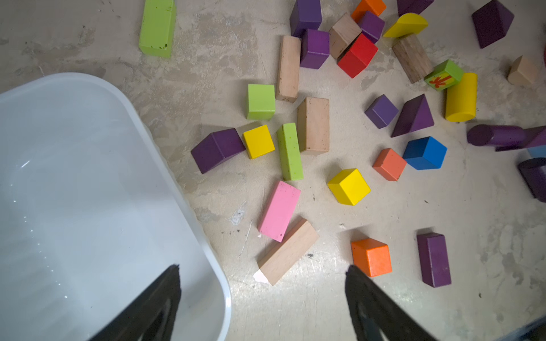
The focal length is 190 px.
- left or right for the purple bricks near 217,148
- left
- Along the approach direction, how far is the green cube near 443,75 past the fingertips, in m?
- 0.223 m
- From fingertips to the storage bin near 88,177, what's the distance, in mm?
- 209 mm
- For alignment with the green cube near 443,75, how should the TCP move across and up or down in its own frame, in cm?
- 24.8 cm right and 7.3 cm up
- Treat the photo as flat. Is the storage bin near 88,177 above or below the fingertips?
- above
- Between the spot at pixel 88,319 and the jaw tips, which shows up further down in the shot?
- the spot at pixel 88,319
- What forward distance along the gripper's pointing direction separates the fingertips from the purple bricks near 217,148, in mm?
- 120 mm
